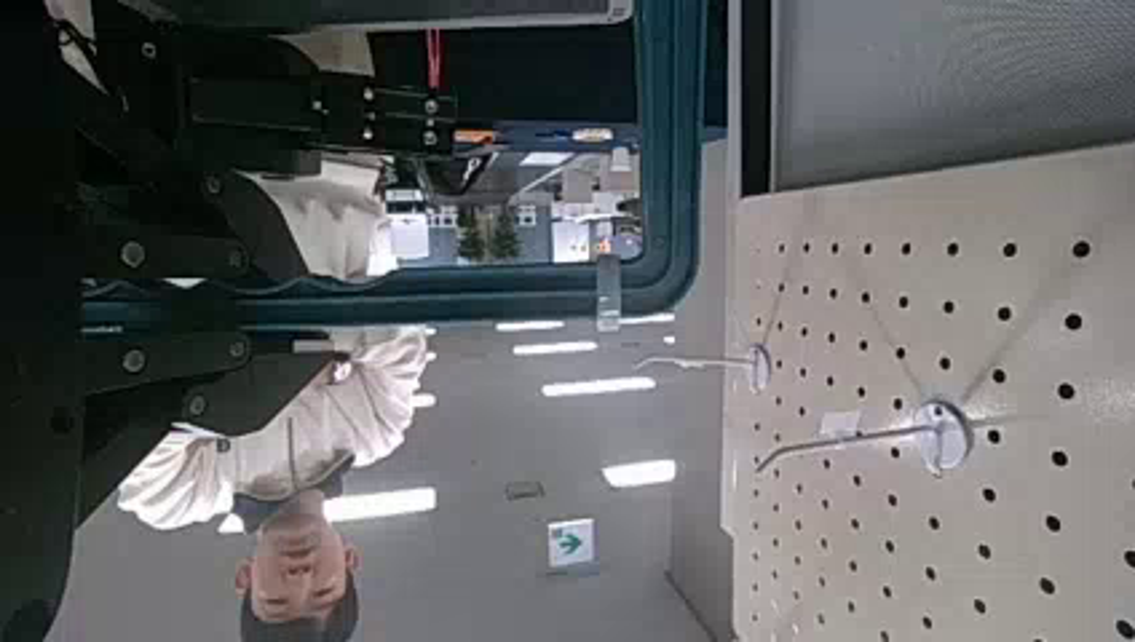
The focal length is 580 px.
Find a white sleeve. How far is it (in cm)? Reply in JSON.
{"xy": [373, 397], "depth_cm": 103.0}
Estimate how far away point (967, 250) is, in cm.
27.6
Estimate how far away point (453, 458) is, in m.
3.563
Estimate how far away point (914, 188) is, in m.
0.305
